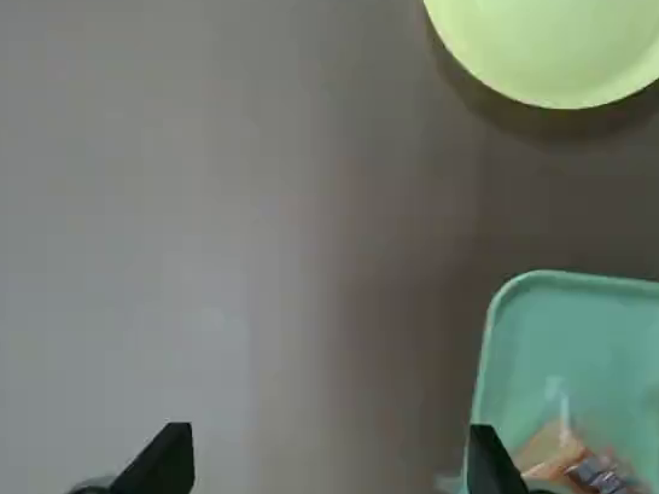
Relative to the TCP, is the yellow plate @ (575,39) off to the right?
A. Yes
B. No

A. Yes

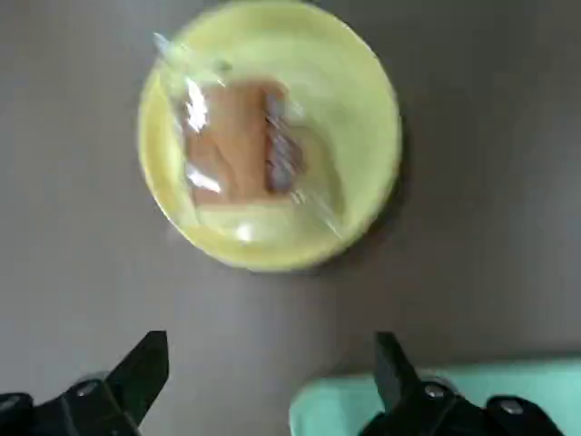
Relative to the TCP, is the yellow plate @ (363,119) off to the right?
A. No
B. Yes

B. Yes

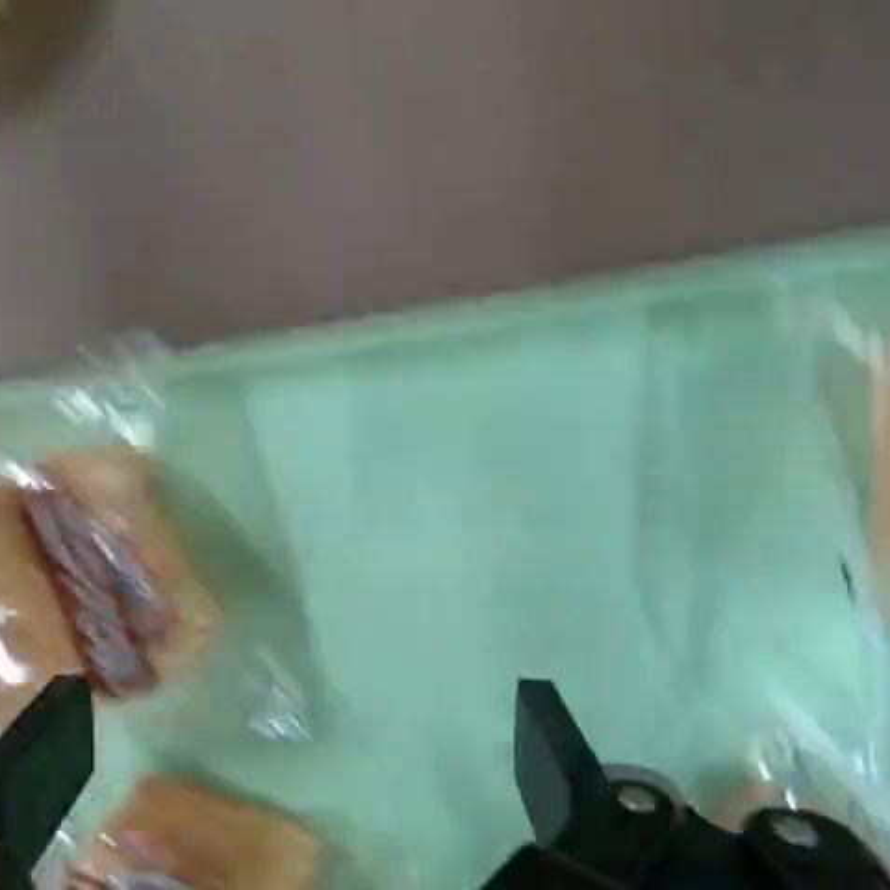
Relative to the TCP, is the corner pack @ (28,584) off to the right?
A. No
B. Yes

A. No

